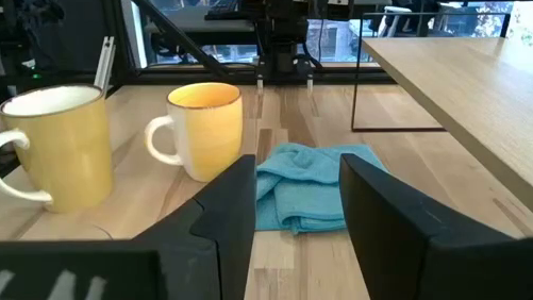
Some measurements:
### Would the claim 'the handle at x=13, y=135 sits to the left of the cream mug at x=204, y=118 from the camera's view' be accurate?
Yes

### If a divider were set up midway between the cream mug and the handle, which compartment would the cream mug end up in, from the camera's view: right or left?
Right

